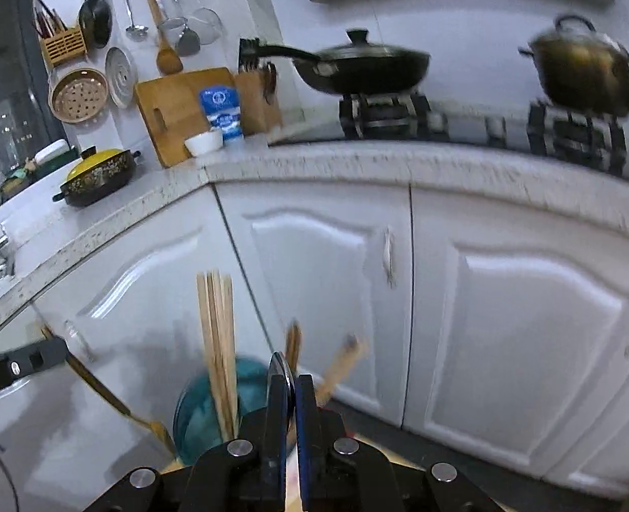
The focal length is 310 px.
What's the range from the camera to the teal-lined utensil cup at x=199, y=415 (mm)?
265mm.
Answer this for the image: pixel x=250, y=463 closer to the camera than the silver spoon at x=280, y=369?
Yes.
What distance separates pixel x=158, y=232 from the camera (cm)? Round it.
59cm.
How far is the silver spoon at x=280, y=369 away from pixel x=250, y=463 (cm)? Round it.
6cm.
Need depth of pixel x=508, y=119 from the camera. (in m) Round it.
0.62m.
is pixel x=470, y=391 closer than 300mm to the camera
No.
